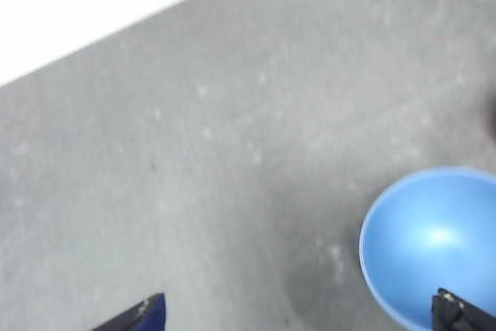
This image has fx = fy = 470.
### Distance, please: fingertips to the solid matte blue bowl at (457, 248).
About 34.7 centimetres

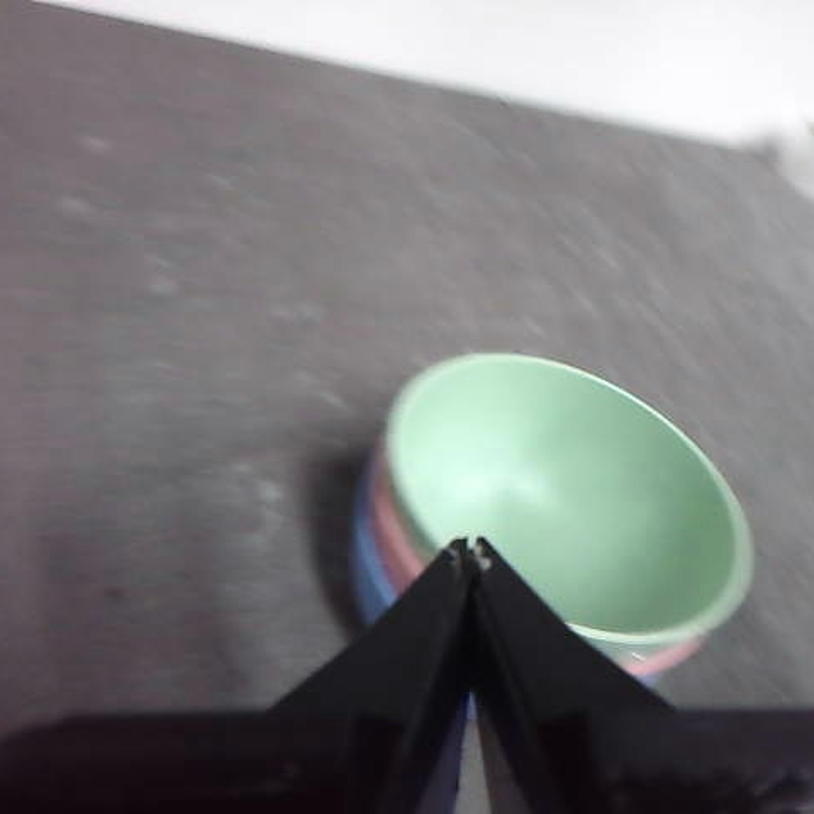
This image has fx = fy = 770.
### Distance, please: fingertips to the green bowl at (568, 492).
About 26.7 centimetres

